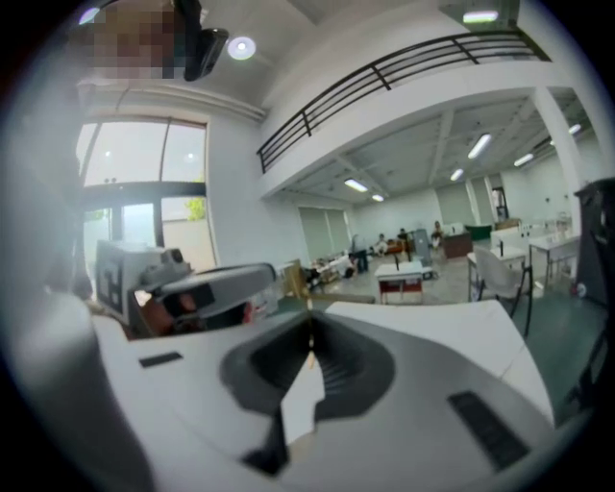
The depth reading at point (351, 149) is 8 feet.
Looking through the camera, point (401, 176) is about 13 feet away.
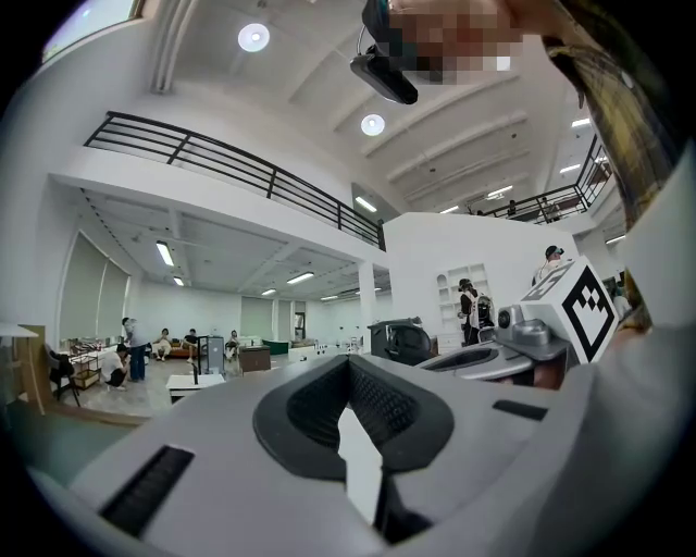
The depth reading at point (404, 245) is 13 feet.
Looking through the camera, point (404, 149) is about 15 feet away.
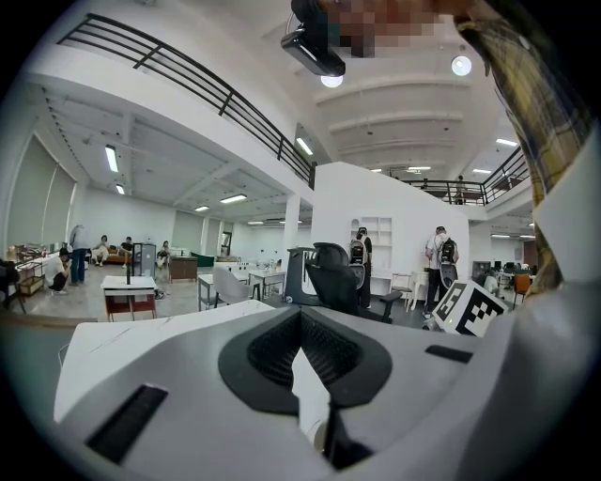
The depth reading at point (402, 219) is 9 feet.
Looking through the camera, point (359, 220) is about 11 feet away.
